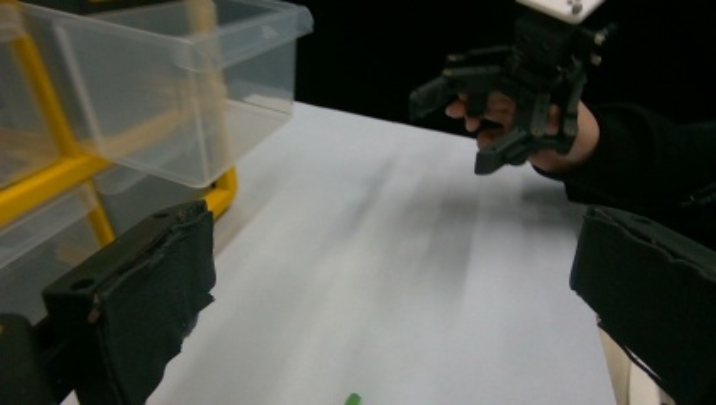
<question>30 cm: is point column 409, row 134 farther than that from the camera? True or false?</question>
<answer>true</answer>
<question>How far does point column 558, row 269 lie from the point of view of this shot?</question>
<answer>34.8 cm</answer>
<question>depth from camera for point column 438, row 242</question>
<answer>36.5 cm</answer>
<question>Point column 377, row 370 and point column 166, row 277: which of them is farther from the lens?</question>
<answer>point column 377, row 370</answer>
<question>Depth reading at point column 433, row 226?</question>
<answer>38.2 cm</answer>
